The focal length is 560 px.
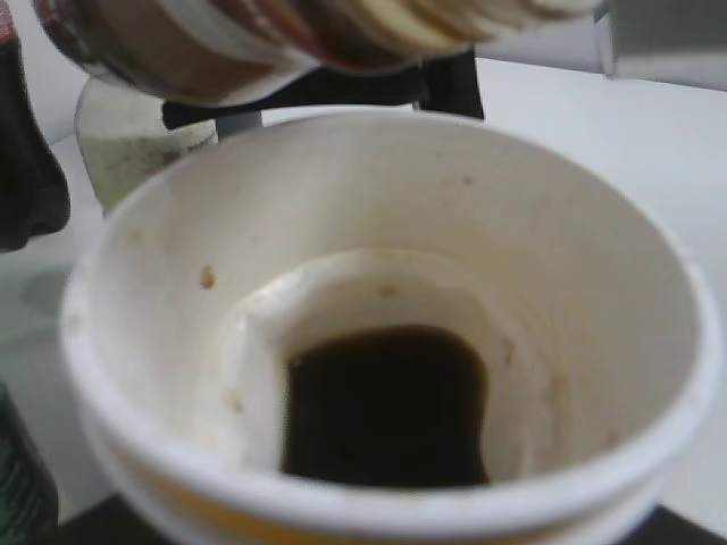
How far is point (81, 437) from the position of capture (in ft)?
0.715

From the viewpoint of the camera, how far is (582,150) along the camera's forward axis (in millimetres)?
427

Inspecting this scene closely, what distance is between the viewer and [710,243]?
330 mm

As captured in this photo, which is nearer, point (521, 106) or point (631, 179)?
point (631, 179)

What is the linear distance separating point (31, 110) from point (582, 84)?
1.546 ft

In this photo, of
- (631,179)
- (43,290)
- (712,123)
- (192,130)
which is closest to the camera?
(192,130)

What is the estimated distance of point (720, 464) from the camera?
0.216m

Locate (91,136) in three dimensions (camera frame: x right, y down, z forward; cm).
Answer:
(-10.9, -4.7, 22.6)

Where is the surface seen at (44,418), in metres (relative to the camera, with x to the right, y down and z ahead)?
(-0.127, 0.066, 0.225)

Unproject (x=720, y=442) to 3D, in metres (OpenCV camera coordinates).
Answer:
(0.142, 0.075, 0.223)

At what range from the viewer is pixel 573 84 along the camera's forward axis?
0.550 meters

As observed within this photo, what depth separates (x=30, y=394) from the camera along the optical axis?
0.768ft

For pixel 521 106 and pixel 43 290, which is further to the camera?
pixel 521 106

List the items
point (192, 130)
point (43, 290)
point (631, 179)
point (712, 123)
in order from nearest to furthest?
point (192, 130) < point (43, 290) < point (631, 179) < point (712, 123)

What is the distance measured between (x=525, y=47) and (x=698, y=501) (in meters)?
0.545

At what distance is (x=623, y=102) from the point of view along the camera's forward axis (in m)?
0.511

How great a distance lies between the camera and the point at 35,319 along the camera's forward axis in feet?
0.888

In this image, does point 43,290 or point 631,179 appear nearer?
point 43,290

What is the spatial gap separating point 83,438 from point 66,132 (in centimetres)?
32.2

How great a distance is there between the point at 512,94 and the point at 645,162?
0.154 meters

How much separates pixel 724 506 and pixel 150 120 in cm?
25.9

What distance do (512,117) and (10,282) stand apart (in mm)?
385

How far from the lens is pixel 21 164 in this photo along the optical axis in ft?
1.038
